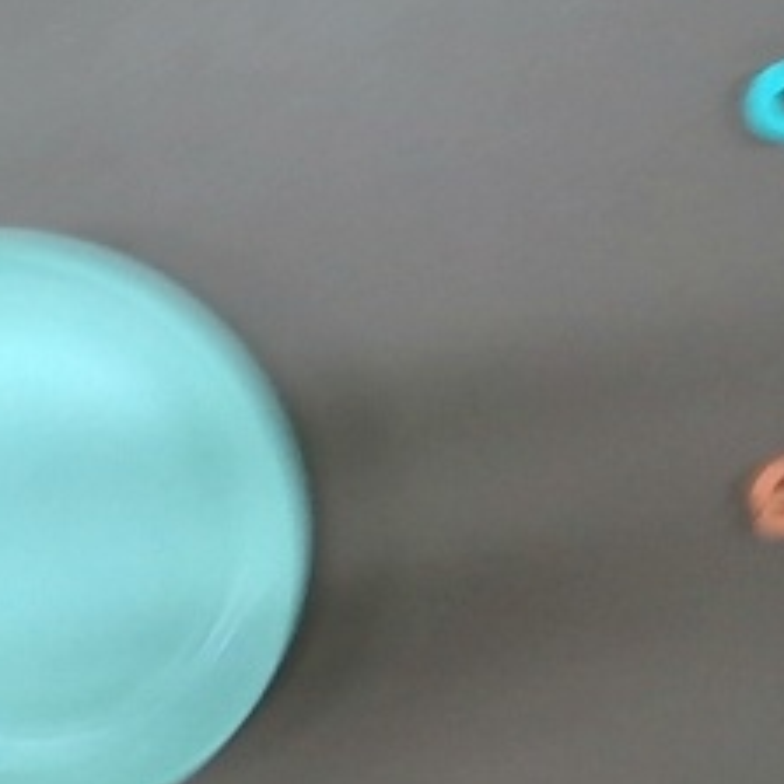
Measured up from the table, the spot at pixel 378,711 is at 0 mm.
